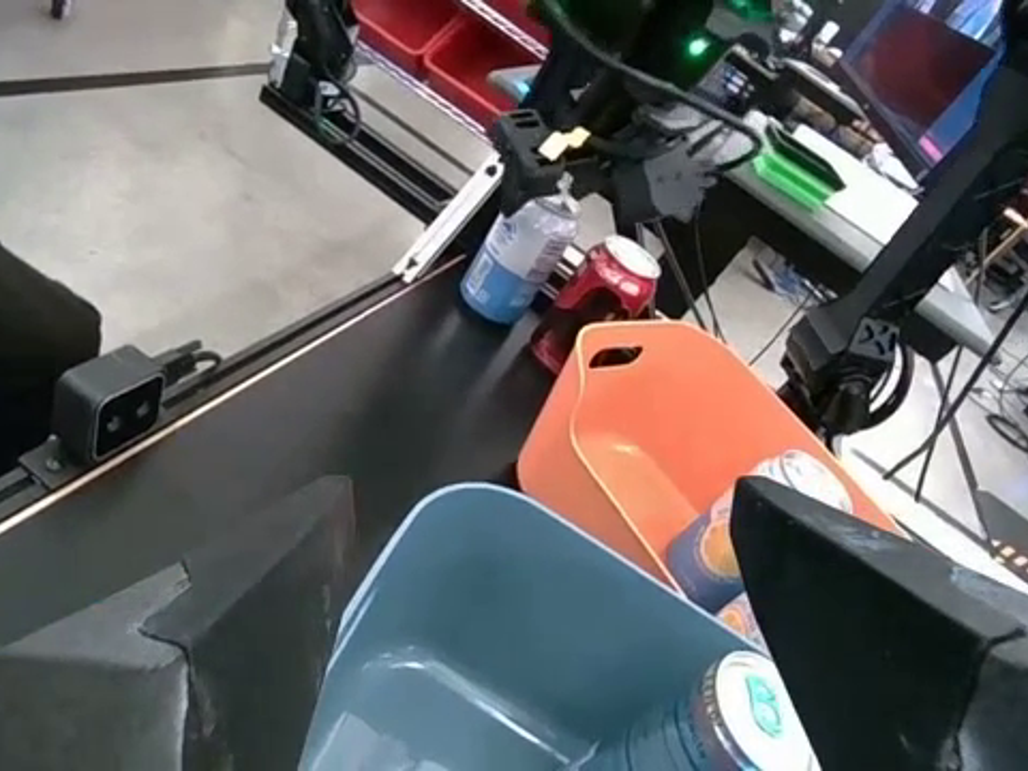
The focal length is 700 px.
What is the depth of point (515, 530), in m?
0.324
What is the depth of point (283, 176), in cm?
226.6
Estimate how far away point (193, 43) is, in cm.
264.6
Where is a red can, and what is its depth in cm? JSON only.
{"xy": [607, 292], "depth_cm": 56.2}
